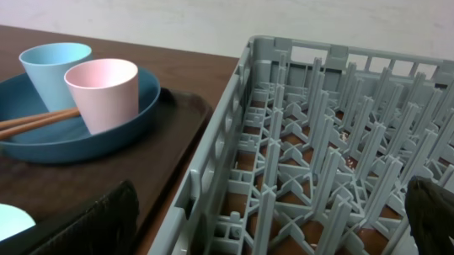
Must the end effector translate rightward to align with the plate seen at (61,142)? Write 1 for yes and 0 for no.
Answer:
0
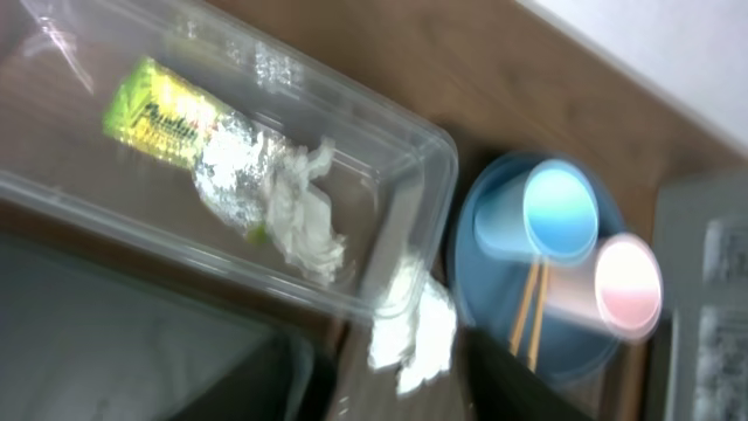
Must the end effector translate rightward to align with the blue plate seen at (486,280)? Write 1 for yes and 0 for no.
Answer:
1
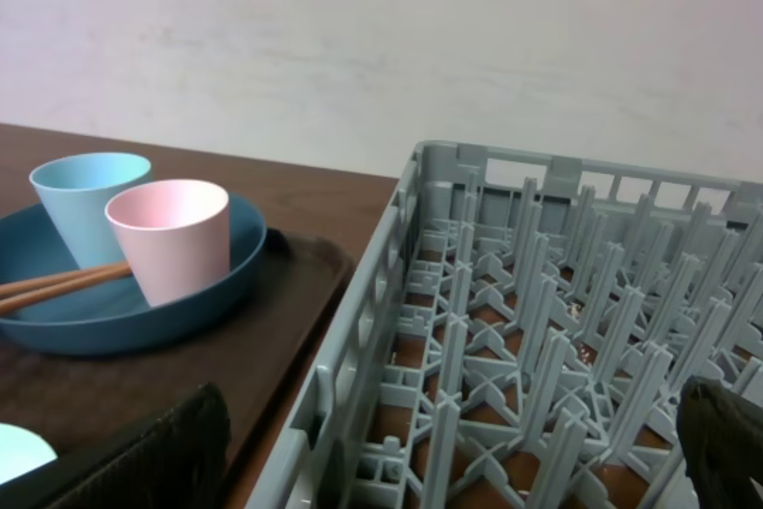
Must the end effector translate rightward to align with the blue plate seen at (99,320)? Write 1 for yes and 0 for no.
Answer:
0
